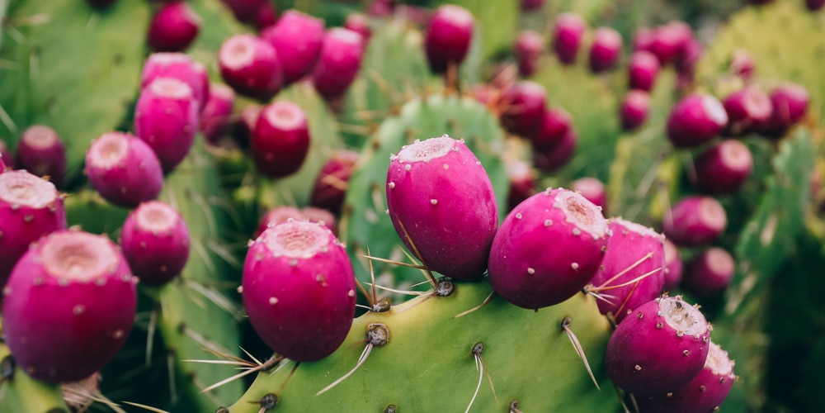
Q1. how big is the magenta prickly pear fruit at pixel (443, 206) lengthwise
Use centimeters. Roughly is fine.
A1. 7

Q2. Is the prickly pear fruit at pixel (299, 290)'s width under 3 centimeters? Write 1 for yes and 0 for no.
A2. 0

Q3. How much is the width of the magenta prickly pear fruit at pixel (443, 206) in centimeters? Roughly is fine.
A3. 5

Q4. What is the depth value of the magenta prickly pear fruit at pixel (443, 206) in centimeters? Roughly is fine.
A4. 41

